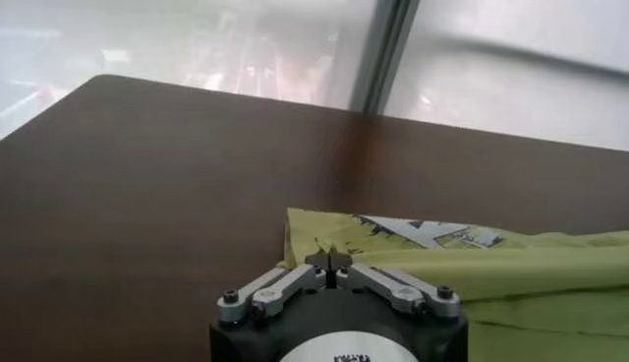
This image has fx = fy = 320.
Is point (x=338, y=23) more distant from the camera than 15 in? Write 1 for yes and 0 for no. 1
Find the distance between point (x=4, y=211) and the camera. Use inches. About 10.8 in from the camera.
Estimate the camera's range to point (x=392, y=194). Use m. 0.392 m from the camera.
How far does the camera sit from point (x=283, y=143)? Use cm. It's about 44.0 cm away.
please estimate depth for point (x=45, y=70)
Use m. Around 0.654 m.
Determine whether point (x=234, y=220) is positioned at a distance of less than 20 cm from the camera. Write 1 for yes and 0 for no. 0
